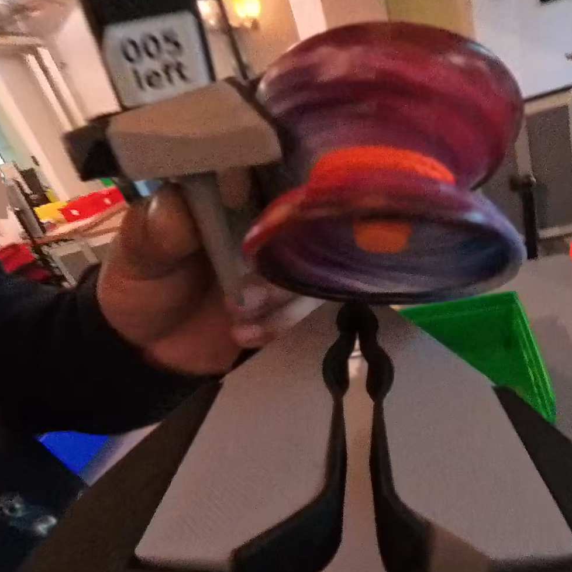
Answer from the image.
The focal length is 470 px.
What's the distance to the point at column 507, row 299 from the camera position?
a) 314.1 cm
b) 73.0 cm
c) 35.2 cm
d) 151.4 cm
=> b
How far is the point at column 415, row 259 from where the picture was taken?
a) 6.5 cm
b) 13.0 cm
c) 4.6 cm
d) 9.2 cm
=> d
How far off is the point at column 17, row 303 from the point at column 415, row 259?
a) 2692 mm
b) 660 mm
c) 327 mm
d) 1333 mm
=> c
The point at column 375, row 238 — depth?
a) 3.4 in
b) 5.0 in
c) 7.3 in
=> a
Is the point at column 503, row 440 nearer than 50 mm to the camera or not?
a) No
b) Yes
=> a
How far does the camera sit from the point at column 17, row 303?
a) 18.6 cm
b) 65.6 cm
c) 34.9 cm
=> c
